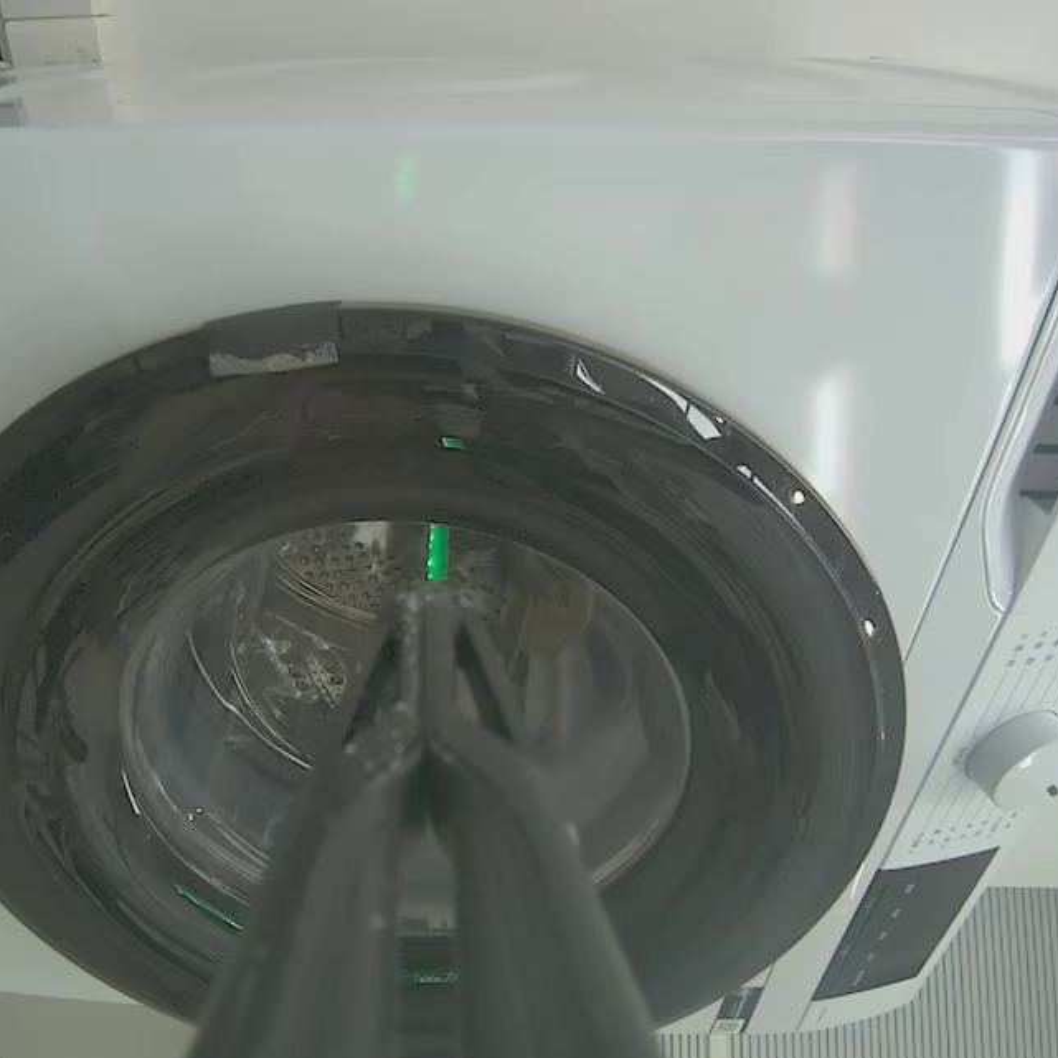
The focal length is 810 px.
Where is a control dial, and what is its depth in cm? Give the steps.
Pixel: (1025, 761)
Edge pixels: (994, 728), (1057, 791)
Span in pixels = sqrt((1057 - 994)**2 + (791 - 728)**2) = 89 px
Actual span ~ 4.9 cm
Distance from the camera = focal length * actual span / span in pixels = 810 * 4.9 / 89 = 44.6 cm
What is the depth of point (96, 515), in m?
0.326
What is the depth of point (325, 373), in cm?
29.8
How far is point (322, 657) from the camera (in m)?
0.464
